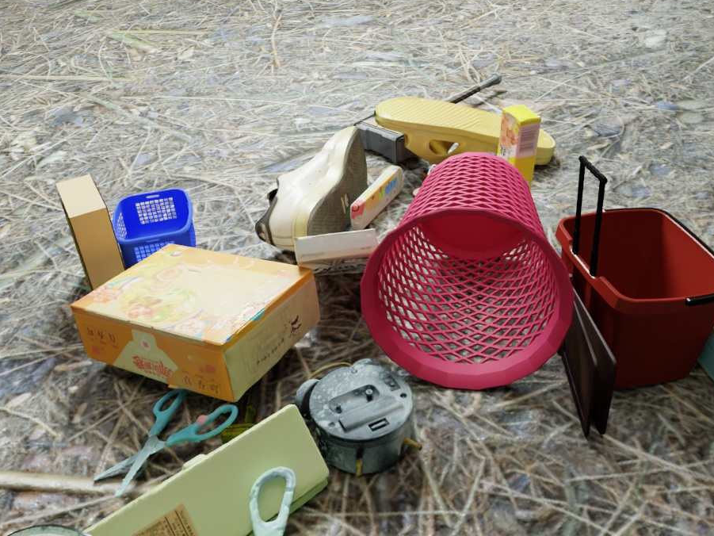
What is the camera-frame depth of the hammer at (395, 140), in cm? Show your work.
Edges: (354, 124), (501, 78)
Physical span across the view ≈ 24.6 cm
Span in pixels = √((501 - 354)² + (124 - 78)²) = 154 px
Focal length ≈ 730 px
Distance from the camera = focal length · physical span / span in pixels = 730 · 24.6 / 154 = 116.6 cm
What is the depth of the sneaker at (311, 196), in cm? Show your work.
Edges: (258, 236), (365, 154)
Physical span across the view ≈ 17.5 cm
Span in pixels = √((365 - 258)² + (236 - 154)²) = 135 px
Distance from the camera = focal length · physical span / span in pixels = 730 · 17.5 / 135 = 94.6 cm
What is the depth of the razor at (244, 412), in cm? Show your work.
Edges: (261, 380), (225, 442)
Physical span across the view ≈ 6.7 cm
Span in pixels = √((261 - 225)² + (442 - 380)²) = 72 px
Distance from the camera = focal length · physical span / span in pixels = 730 · 6.7 / 72 = 67.9 cm
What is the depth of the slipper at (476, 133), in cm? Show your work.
Edges: (375, 120), (555, 143)
Physical span across the view ≈ 25.5 cm
Span in pixels = √((555 - 375)² + (143 - 120)²) = 181 px
Distance from the camera = focal length · physical span / span in pixels = 730 · 25.5 / 181 = 102.8 cm
